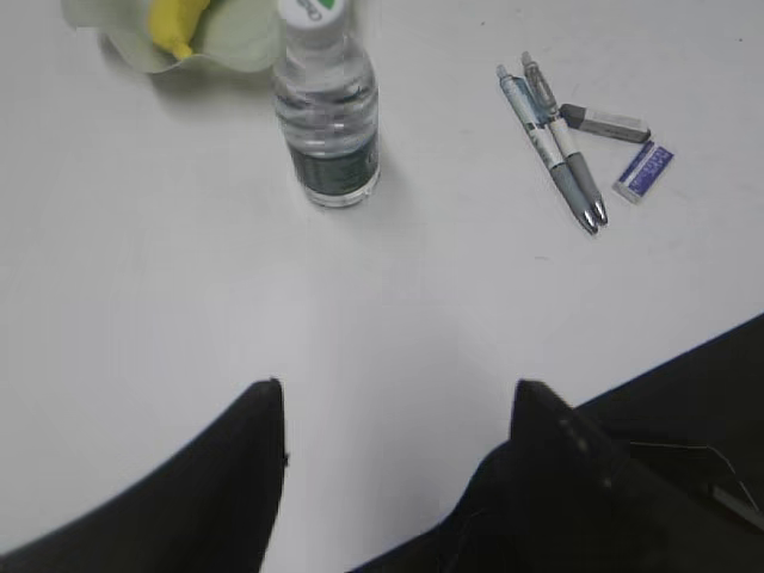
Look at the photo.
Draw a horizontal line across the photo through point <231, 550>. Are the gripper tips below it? No
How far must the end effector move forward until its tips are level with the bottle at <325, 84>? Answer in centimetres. About 19.7 cm
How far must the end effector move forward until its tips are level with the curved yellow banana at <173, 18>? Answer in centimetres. About 35.2 cm
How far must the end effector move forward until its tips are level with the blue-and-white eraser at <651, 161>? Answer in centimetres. About 31.4 cm
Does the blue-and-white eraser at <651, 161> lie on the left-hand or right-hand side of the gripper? Right
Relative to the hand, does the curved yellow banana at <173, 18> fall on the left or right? Left
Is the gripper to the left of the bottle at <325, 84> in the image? No
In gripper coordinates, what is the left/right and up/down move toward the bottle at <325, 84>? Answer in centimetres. 3.2 cm left; 5.5 cm up
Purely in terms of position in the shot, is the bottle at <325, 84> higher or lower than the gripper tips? Higher
